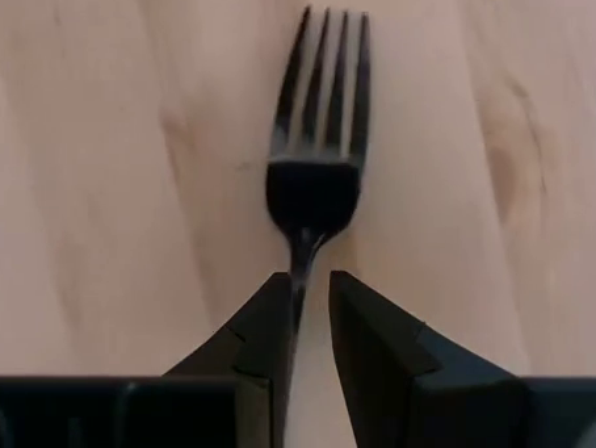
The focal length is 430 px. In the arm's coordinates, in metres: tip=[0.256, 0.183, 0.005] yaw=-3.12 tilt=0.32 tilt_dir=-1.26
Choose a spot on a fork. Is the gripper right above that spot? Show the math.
Fork: at (313, 176)
Going straight down, the gripper lands at: (315, 281)
Error right in the image ≈ 0.000 m
Error up in the image ≈ 0.027 m
Image right, in the arm's axes = (cos(yaw), sin(yaw)) = (cos(-3.12), sin(-3.12)) = (-1.000, -0.022)
Image up, in the arm's axes = (-sin(yaw), cos(yaw)) = (0.022, -1.000)
Move = error right × image right + error up × image up = 0.000 × (-1.000, -0.022) + 0.027 × (0.022, -1.000) = (0.001, -0.027) m
New position = tip + move = (0.256, 0.183) + (0.001, -0.027) = (0.257, 0.156) m
Distance to move = √(0.001² + (-0.027)²) = 0.027 m
Lined up (within 0.02 m)? 0.027 ≥ 0.02, so no
